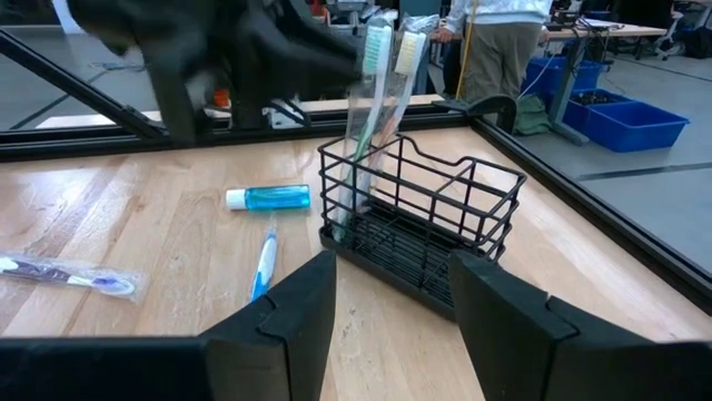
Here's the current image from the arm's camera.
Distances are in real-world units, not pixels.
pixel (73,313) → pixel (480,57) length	216.6cm
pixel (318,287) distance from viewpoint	7.8cm
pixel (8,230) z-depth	36.8cm
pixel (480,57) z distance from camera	202.3cm
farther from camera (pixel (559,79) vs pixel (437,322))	pixel (559,79)
